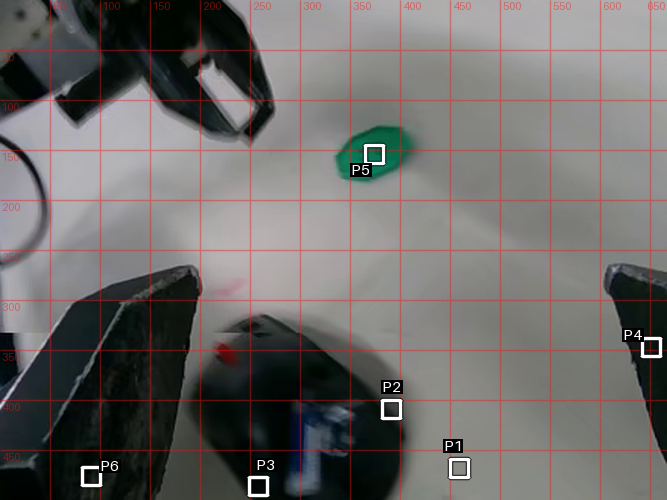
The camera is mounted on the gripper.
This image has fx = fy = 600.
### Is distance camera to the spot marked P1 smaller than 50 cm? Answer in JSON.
{"answer": true}

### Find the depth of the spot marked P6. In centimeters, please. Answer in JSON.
{"answer_cm": 6.2}

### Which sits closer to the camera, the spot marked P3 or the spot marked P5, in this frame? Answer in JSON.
{"answer": "spot marked P3"}

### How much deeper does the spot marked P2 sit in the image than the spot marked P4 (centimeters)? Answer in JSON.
{"answer_cm": 15.2}

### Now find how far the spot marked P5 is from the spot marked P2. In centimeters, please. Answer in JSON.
{"answer_cm": 16.0}

